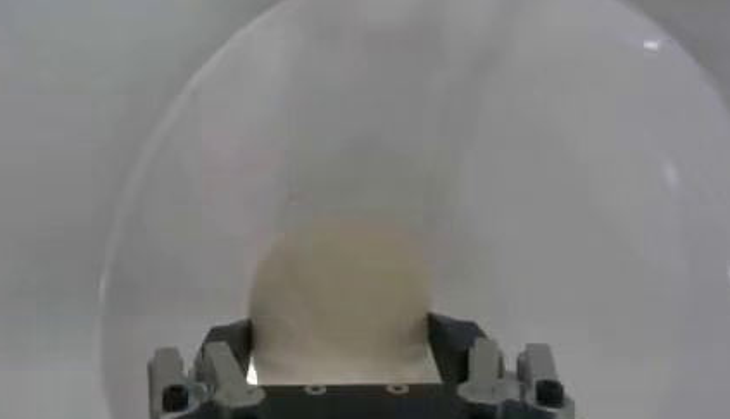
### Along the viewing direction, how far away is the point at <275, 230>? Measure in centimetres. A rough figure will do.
25 centimetres

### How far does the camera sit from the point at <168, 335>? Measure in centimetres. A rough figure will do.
23 centimetres

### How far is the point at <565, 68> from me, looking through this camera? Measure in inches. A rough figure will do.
10 inches

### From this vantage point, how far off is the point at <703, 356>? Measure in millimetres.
295 millimetres

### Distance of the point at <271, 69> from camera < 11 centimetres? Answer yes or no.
no

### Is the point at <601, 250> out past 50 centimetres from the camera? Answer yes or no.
no

